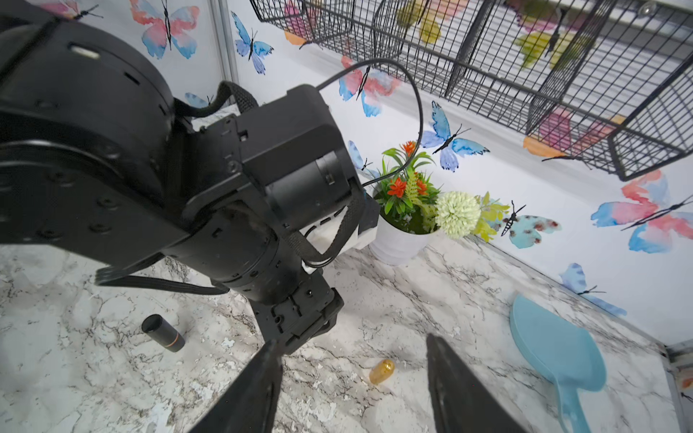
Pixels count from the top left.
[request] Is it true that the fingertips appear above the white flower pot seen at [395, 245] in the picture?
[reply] No
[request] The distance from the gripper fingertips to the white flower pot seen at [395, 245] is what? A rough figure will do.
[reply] Roughly 31 cm
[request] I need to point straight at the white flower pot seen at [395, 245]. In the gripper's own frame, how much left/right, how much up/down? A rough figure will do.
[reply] Right by 7 cm and down by 13 cm
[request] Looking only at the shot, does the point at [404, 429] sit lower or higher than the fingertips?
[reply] Lower
